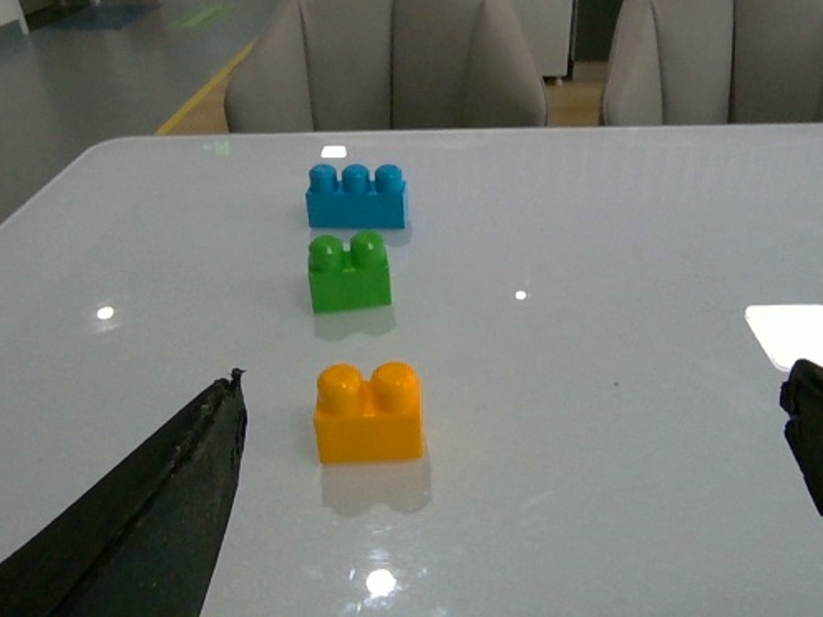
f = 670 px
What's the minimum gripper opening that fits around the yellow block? 61 millimetres
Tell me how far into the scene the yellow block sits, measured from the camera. 381 millimetres
